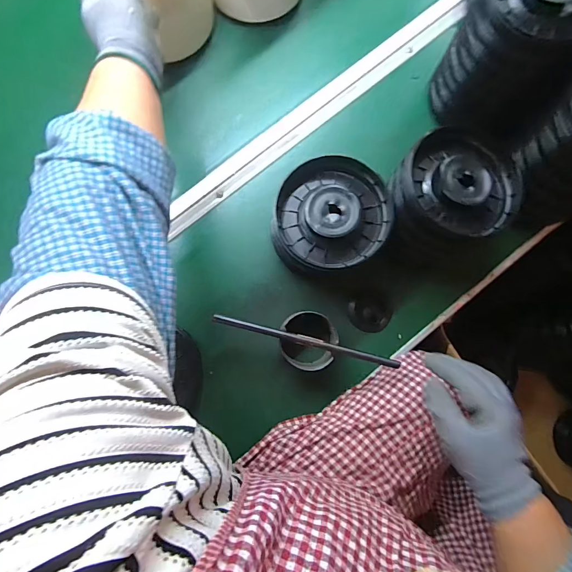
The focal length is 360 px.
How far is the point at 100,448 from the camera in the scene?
0.166 metres

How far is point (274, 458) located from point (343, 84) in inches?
21.03

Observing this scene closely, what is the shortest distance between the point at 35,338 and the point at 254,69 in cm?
51.7

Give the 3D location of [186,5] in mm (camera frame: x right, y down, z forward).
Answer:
(-131, -368, 479)

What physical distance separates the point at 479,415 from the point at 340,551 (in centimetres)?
19.2

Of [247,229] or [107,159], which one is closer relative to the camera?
[107,159]

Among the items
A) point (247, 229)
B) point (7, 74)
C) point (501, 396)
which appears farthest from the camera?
point (7, 74)

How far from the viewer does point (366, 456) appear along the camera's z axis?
422 mm

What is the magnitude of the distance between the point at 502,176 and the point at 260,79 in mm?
370

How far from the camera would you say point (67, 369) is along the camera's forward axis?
18.6 cm

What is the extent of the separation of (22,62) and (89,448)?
730mm

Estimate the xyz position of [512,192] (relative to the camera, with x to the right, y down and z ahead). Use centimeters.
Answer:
(27.6, -11.4, 45.1)

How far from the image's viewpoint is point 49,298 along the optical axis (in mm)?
213

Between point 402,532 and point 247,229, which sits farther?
point 247,229

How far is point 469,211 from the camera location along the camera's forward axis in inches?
17.46

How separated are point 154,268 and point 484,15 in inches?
18.00

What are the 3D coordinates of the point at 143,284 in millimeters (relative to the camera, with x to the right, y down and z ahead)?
(-106, -1, 263)

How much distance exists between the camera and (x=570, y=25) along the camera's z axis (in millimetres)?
408

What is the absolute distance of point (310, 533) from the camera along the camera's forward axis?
24.5 centimetres

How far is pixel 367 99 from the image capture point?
0.546 meters

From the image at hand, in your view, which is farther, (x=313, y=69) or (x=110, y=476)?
(x=313, y=69)

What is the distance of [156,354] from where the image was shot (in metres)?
0.233

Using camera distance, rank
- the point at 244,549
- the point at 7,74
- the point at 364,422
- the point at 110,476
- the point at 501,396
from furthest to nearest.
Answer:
1. the point at 7,74
2. the point at 364,422
3. the point at 501,396
4. the point at 244,549
5. the point at 110,476
